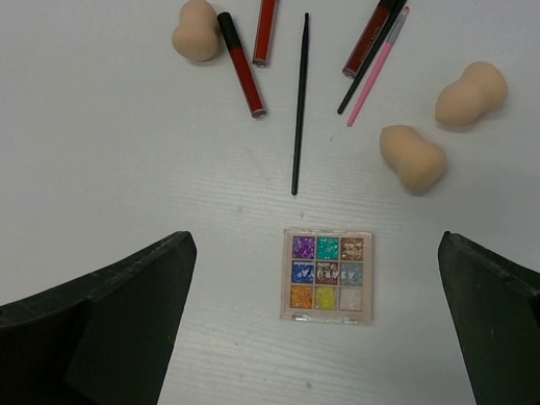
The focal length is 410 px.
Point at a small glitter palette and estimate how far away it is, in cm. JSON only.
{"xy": [328, 263], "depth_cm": 32.1}
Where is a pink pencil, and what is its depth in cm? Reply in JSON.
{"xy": [399, 23], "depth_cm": 35.2}
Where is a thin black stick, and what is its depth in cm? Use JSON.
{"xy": [307, 23], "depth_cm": 36.3}
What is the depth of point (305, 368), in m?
0.31
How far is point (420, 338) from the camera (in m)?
0.30
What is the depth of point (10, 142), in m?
0.38
